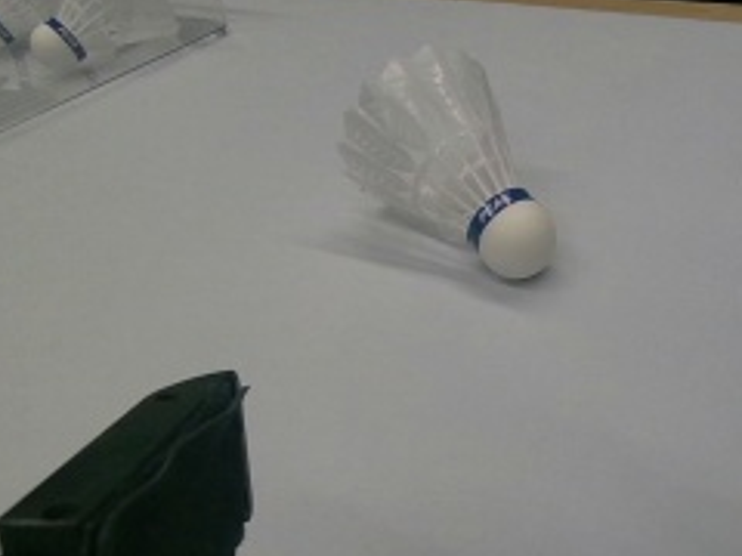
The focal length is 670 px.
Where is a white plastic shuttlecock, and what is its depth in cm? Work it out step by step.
Position in the image: (428, 155)
Opposite edges: (384, 203), (505, 148)
Span in pixels = √((505 - 384)² + (203 - 148)²) = 133 px
Actual span ≈ 4.7 cm
Depth = focal length × actual span / span in pixels = 670 × 4.7 / 133 = 23.7 cm
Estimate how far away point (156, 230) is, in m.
0.269
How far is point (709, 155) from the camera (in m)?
0.276
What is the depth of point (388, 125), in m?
0.223
